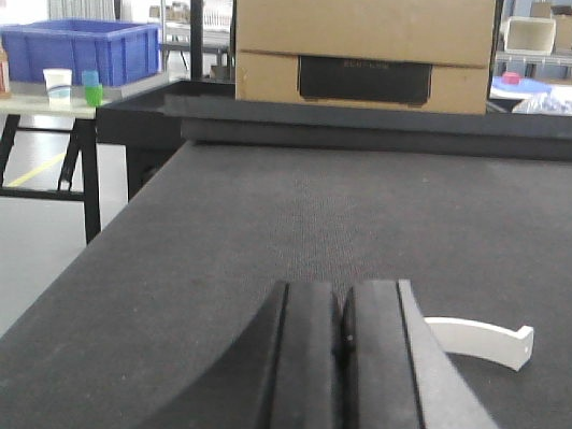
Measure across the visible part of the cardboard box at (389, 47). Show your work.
Physical size ≈ 43.9 cm
Edges: (237, 36), (489, 55)
Size in pixels = sqrt((489 - 237)^2 + (55 - 36)^2) = 253 px
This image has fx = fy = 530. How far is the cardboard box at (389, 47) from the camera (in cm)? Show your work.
Depth = focal length * physical size / size in pixels = 530 * 43.9 / 253 = 92.0 cm
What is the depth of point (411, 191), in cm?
73.7
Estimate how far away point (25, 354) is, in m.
0.368
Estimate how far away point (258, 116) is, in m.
0.907
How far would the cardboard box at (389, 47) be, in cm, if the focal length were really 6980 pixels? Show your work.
Depth = focal length * physical size / size in pixels = 6980 * 43.9 / 253 = 1211.2 cm
